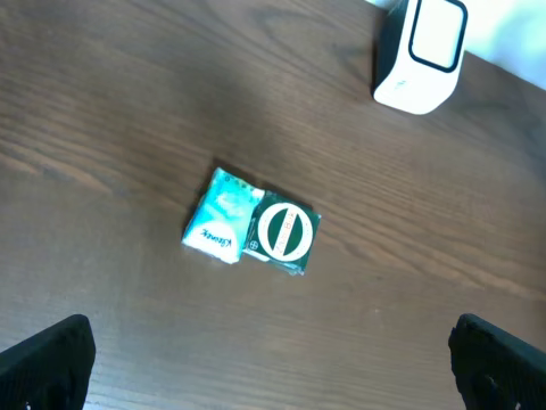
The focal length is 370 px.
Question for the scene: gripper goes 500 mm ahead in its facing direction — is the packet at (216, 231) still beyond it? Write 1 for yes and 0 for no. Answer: 0
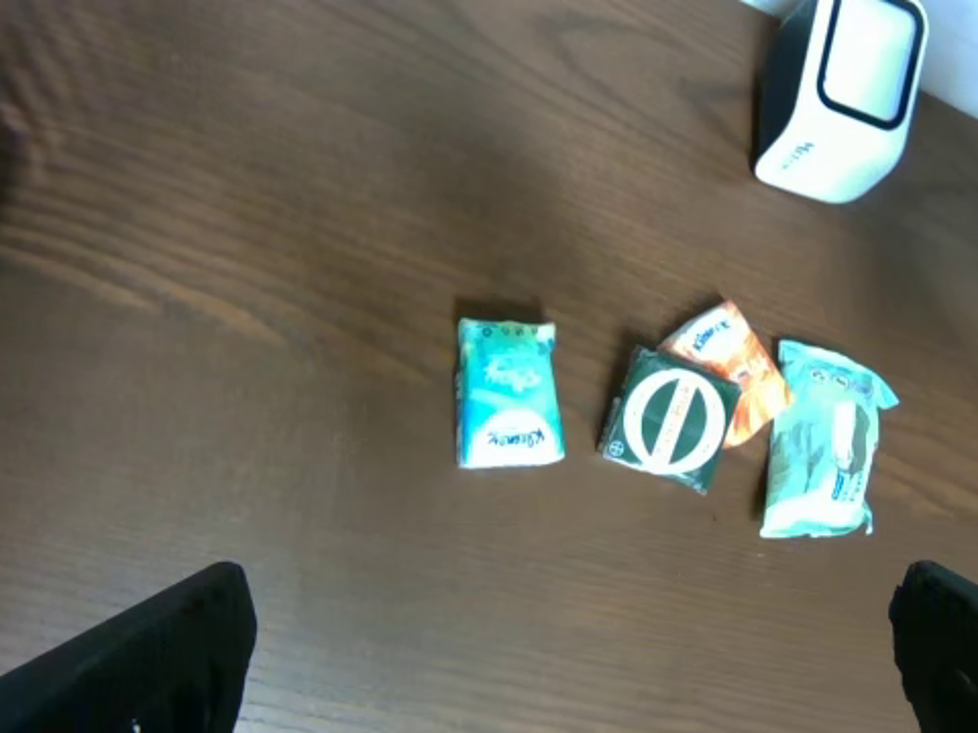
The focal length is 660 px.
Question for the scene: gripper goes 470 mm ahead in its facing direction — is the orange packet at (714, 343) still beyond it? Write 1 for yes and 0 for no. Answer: 0
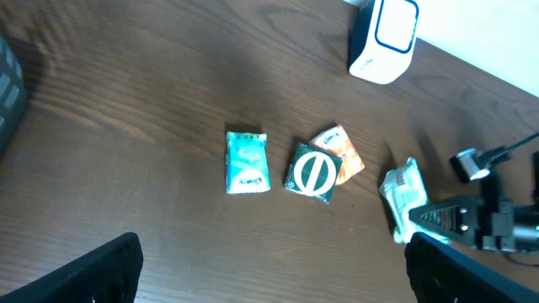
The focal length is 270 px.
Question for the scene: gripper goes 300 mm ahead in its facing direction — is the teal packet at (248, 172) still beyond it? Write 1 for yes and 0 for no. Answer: 0
